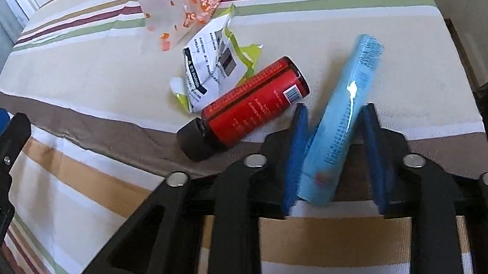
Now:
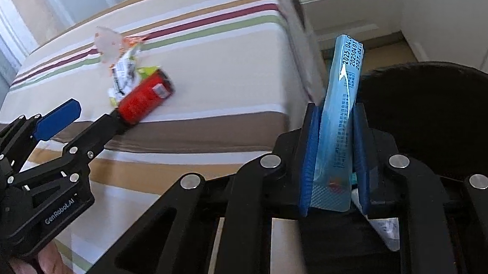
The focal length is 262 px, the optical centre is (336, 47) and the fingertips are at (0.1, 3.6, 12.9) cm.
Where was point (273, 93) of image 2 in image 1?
[471, 107]
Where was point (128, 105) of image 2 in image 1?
[231, 120]
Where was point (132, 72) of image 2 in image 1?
[227, 58]
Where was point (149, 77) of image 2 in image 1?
[273, 71]
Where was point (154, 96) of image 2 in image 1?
[283, 103]
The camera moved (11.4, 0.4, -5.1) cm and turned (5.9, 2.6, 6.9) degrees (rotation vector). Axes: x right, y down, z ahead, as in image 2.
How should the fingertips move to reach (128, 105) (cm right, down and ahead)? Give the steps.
Same point in image 1: (231, 120)
Lens distortion: too large to triangulate
Depth ≈ 15.3 cm
Right of the camera ≈ -16.3 cm
Down from the camera ≈ 4.6 cm
From the fingertips = (right, down, depth) - fingertips = (-16.3, 4.6, 15.3) - (0.1, 3.6, 12.9) = (-16.4, 1.0, 2.4) cm
Between the fingers? no
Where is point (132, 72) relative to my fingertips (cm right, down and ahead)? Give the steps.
Same point in image 1: (227, 58)
Lens distortion: too large to triangulate
Depth ≈ 17.2 cm
Right of the camera ≈ -17.3 cm
Down from the camera ≈ 2.2 cm
From the fingertips = (right, down, depth) - fingertips = (-17.3, 2.2, 17.2) - (0.1, 3.6, 12.9) = (-17.4, -1.4, 4.3) cm
Between the fingers? no
